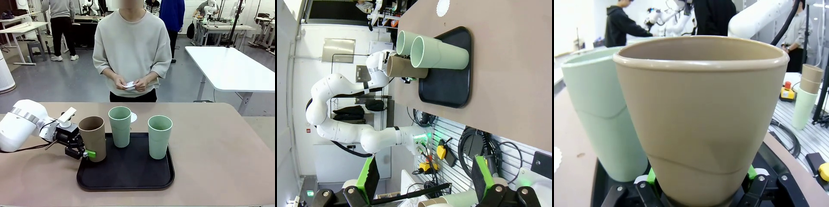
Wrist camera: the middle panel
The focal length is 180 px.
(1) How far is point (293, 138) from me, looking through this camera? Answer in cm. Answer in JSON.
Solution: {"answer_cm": 336}
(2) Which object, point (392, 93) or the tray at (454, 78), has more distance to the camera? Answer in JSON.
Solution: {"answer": "point (392, 93)"}
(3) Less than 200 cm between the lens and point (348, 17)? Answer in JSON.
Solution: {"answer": false}
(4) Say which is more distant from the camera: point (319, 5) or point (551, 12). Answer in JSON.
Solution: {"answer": "point (319, 5)"}
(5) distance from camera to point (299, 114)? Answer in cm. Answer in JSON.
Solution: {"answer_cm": 352}
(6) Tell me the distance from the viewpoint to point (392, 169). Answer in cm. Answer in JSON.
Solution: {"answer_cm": 432}
